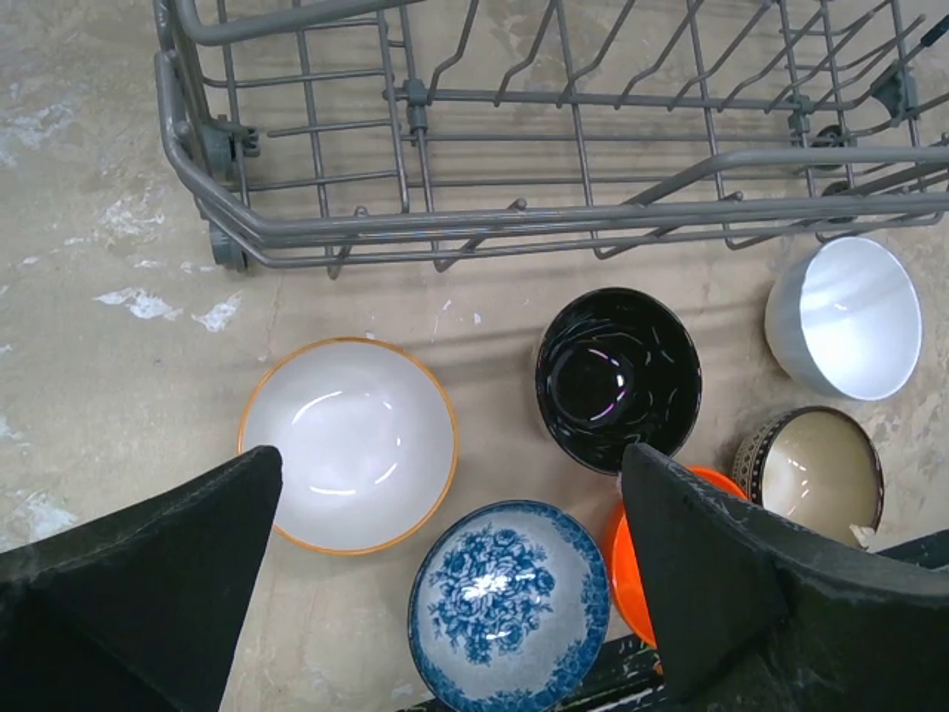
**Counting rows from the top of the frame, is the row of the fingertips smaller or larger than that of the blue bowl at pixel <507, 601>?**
Smaller

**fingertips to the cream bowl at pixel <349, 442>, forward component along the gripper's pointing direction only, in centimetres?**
10.8

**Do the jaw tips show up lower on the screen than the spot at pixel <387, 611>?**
No

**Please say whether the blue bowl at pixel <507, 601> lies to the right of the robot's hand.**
Yes

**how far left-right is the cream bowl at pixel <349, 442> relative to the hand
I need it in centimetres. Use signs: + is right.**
-6.7

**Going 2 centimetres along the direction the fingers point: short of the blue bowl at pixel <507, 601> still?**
Yes

